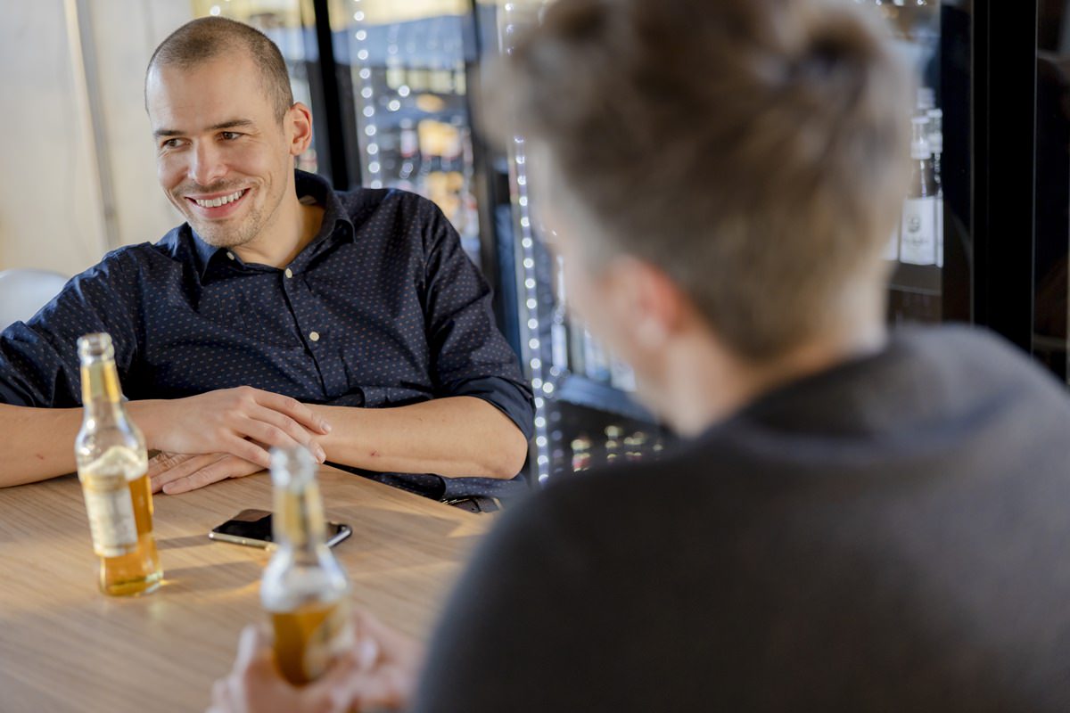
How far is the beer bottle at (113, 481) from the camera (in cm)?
121.4
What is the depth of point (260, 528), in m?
1.382
